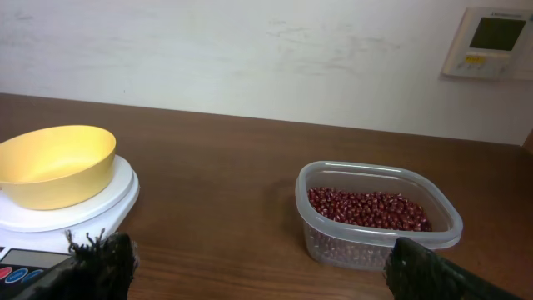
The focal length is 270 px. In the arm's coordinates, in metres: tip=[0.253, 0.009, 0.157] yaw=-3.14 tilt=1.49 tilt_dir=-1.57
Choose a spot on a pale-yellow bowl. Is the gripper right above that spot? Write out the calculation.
Pale-yellow bowl: pixel (56, 158)
Spot straight below the gripper: below the image
Error right in the image ≈ -0.256 m
Error up in the image ≈ 0.218 m
Image right, in the arm's axes = (cos(yaw), sin(yaw)) = (cos(-3.14), sin(-3.14)) = (-1.000, -0.002)
Image up, in the arm's axes = (-sin(yaw), cos(yaw)) = (0.002, -1.000)
Move = error right · image right + error up · image up = -0.256 · (-1.000, -0.002) + 0.218 · (0.002, -1.000) = (0.256, -0.217) m
Target = tip + move = (0.253, 0.009) + (0.256, -0.217) = (0.509, -0.208) m
Length of the move = √(0.256² + (-0.217)²) = 0.336 m
Lined up (within 0.02 m)? 0.336 ≥ 0.02, so no
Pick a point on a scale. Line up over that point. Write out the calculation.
Scale: pixel (34, 244)
Spot straight below the gripper: below the image
Error right in the image ≈ -0.214 m
Error up in the image ≈ 0.113 m
Image right, in the arm's axes = (cos(yaw), sin(yaw)) = (cos(-3.14), sin(-3.14)) = (-1.000, -0.002)
Image up, in the arm's axes = (-sin(yaw), cos(yaw)) = (0.002, -1.000)
Move = error right · image right + error up · image up = -0.214 · (-1.000, -0.002) + 0.113 · (0.002, -1.000) = (0.214, -0.113) m
Target = tip + move = (0.253, 0.009) + (0.214, -0.113) = (0.467, -0.104) m
Length of the move = √(0.214² + (-0.113)²) = 0.242 m
Lined up before the move (within 0.02 m)? 0.242 ≥ 0.02, so no
